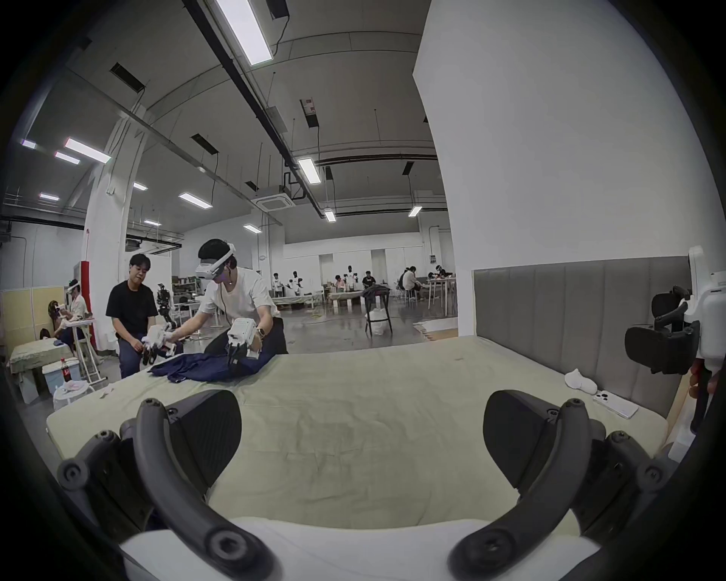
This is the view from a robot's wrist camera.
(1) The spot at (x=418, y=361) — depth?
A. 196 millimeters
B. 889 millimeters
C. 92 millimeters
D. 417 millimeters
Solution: B
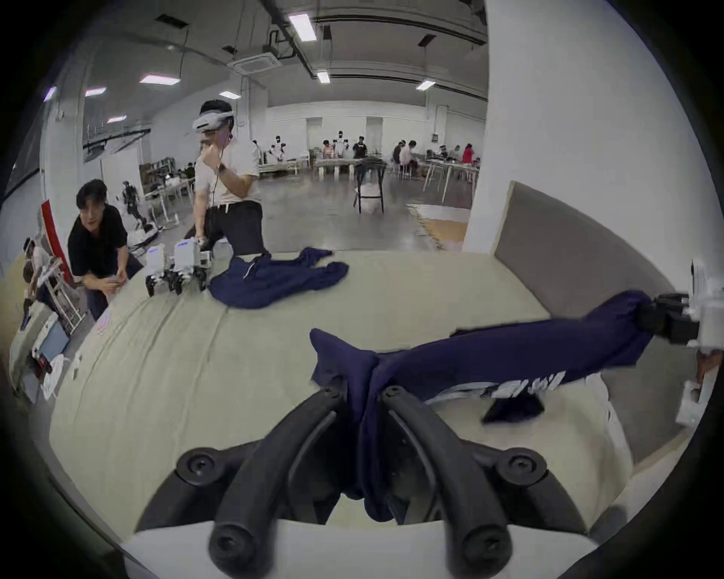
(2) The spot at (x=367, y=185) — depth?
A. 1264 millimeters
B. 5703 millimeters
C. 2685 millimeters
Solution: C
